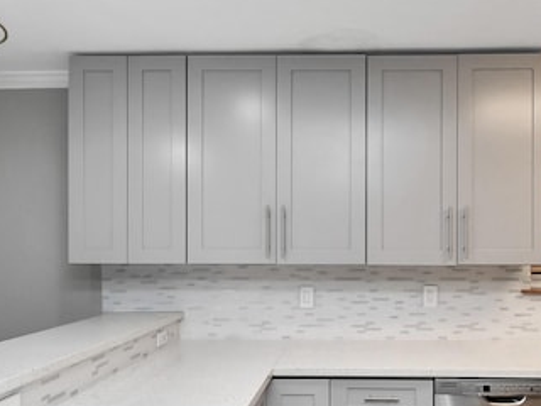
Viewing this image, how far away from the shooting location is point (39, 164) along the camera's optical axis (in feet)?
9.98

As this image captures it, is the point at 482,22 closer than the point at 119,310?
Yes

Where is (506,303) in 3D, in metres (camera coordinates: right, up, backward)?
(1.28, -0.55, -2.59)

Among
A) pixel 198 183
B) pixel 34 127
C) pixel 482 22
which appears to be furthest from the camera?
pixel 34 127

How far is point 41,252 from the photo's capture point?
301cm

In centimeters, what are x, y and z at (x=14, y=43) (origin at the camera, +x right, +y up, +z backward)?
(-115, 72, -260)

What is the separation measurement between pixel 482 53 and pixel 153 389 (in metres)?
2.08

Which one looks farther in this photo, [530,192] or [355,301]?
[355,301]

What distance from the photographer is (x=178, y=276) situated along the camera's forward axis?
2.88m

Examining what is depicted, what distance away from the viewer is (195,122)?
8.47 feet

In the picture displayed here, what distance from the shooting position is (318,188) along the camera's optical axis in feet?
8.08

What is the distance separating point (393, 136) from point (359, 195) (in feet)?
1.07

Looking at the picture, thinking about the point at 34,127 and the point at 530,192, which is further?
the point at 34,127

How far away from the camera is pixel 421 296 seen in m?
2.65

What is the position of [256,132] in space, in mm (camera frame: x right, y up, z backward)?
(-55, 333, -2534)

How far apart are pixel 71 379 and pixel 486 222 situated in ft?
6.04

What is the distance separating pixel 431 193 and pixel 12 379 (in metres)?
1.80

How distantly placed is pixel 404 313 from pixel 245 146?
1214 millimetres

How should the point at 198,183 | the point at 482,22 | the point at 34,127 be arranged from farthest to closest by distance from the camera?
1. the point at 34,127
2. the point at 198,183
3. the point at 482,22

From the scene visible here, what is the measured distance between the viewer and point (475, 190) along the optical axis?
233 centimetres

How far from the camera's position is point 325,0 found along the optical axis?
202cm

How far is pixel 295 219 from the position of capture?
247cm

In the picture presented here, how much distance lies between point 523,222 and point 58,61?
2451 mm
